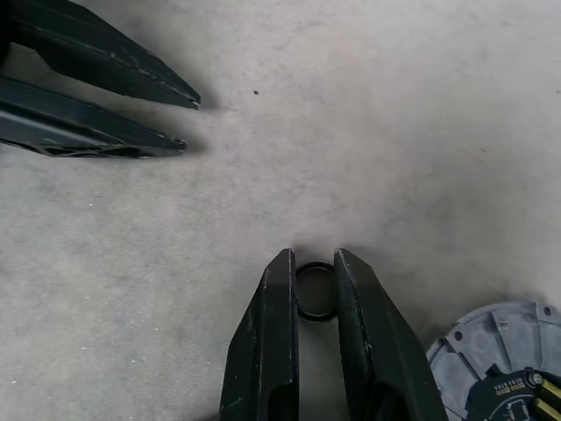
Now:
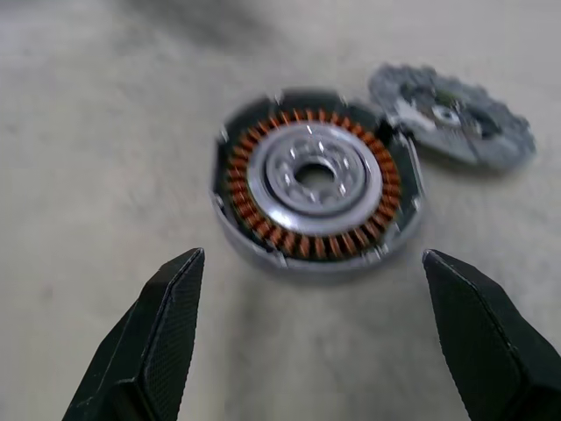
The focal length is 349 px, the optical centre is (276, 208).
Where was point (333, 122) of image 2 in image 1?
out of view
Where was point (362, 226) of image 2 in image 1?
out of view
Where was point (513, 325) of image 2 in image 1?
on the gripper
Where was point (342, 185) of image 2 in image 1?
out of view
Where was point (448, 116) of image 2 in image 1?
out of view
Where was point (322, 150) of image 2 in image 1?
out of view
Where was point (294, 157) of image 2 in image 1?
out of view
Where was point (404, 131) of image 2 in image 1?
out of view
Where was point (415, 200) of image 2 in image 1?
out of view
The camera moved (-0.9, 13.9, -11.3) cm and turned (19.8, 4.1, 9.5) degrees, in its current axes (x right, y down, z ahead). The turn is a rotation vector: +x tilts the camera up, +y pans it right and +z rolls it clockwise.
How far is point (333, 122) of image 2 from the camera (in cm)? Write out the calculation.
In image 1: out of view, so can't triangulate
Depth ~ 16.8 cm
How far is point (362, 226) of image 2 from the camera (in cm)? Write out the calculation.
In image 1: out of view, so can't triangulate
Depth ~ 14.2 cm
